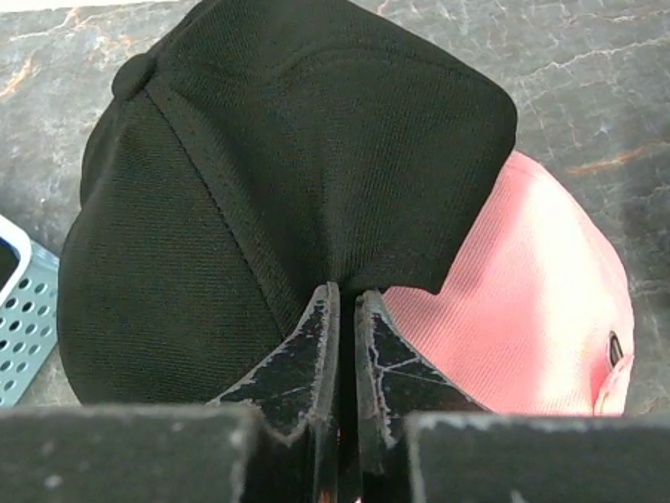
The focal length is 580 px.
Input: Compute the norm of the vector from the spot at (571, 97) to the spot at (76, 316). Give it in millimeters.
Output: about 362 mm
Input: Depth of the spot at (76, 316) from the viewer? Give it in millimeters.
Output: about 170 mm
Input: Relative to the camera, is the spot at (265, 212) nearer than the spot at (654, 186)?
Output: yes
